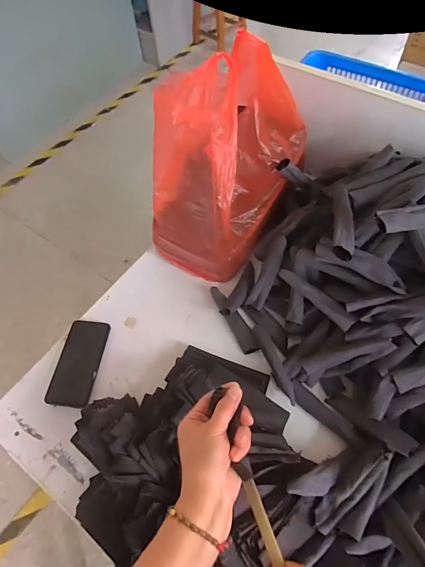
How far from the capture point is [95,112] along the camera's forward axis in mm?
2452

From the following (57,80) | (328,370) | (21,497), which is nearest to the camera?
(328,370)

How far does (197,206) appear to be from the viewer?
2.240 ft

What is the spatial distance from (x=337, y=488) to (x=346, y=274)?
325 mm

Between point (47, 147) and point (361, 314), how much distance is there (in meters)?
2.294

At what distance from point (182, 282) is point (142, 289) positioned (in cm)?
8.8

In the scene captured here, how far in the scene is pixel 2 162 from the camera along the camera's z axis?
2.200m

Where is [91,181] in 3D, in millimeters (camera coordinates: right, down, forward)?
(-816, -687, 2487)

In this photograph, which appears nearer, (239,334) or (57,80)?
(239,334)

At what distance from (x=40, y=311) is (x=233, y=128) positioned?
1.320 m

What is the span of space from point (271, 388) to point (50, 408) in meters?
0.401

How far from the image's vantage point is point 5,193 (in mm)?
2218

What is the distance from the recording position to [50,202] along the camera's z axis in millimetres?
2386

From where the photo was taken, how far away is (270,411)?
633mm

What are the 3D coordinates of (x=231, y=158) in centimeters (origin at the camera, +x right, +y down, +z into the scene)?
(3.2, -20.4, 60.4)

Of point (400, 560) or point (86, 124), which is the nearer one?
point (400, 560)

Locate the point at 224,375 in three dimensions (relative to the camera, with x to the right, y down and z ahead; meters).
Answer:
(0.021, 0.157, 0.634)

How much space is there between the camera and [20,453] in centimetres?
63.3

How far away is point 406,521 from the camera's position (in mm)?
505

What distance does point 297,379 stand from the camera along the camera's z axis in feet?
2.153

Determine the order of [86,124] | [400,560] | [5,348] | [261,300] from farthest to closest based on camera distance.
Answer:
[86,124]
[5,348]
[261,300]
[400,560]

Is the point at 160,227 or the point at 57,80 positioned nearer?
the point at 160,227

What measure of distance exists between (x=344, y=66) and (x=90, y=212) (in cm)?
186.0
